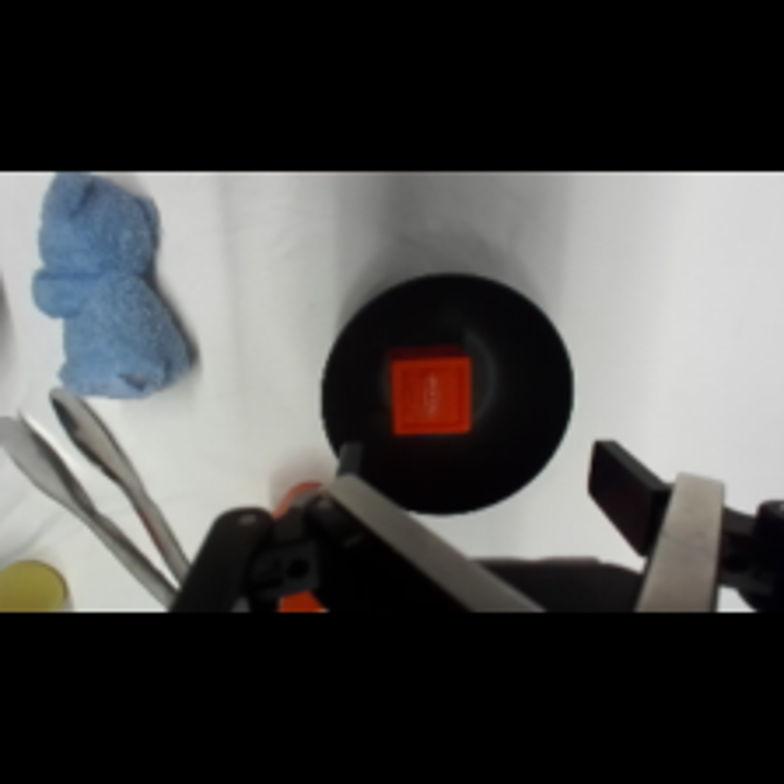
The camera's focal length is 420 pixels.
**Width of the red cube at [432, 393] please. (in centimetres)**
approximately 5.7 cm

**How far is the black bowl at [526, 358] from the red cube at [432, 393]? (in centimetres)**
approximately 7.9 cm

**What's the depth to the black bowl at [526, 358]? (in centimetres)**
approximately 31.9 cm

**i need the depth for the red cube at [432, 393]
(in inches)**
approximately 11.9 in

